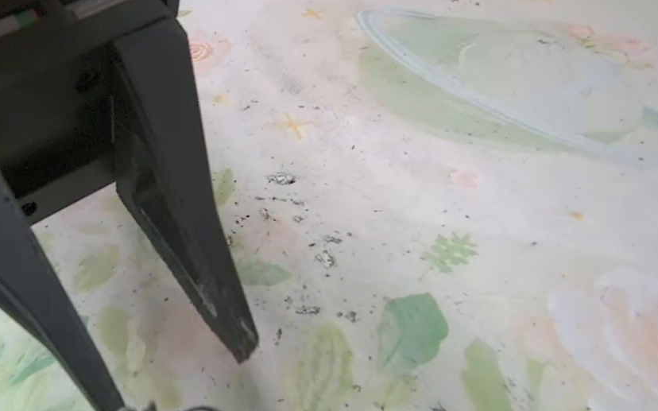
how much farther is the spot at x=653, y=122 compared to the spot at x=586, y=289 Estimated 0.128m.
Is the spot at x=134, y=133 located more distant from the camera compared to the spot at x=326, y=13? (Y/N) N
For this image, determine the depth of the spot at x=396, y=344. Maybe 0.285m.
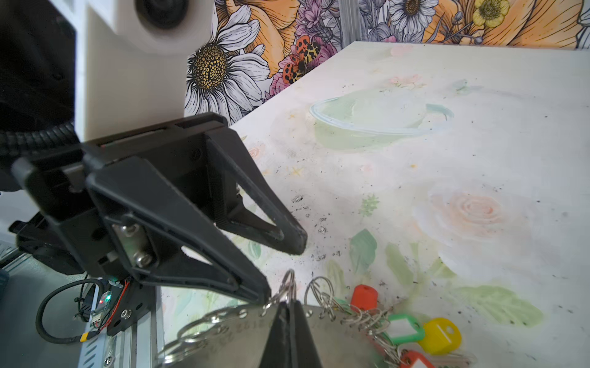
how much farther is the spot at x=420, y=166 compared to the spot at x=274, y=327 Estimated 0.212m.
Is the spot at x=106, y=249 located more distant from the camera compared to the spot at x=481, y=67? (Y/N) N
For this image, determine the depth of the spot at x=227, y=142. Maybe 0.122m.
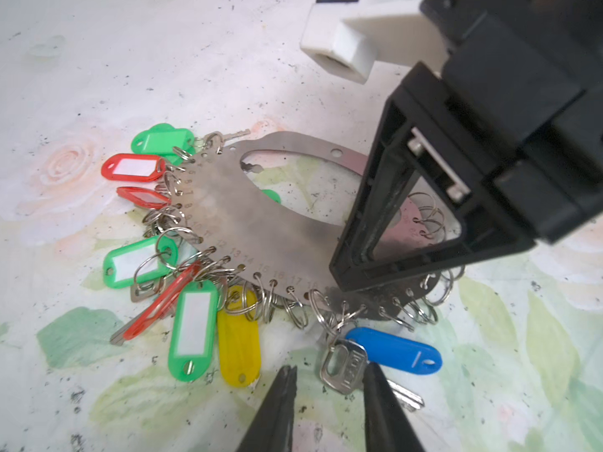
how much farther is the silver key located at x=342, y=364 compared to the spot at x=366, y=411 Estimated 0.055m.
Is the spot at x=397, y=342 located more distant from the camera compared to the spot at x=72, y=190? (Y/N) N
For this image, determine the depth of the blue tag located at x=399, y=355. Maybe 0.134m.
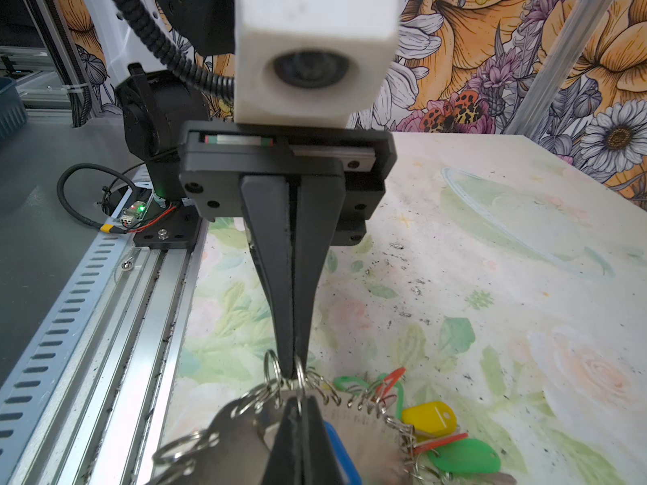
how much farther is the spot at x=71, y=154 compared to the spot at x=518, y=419 Estimated 0.207m.
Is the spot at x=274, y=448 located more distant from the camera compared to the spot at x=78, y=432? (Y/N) N
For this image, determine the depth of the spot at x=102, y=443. Maybe 0.175m.
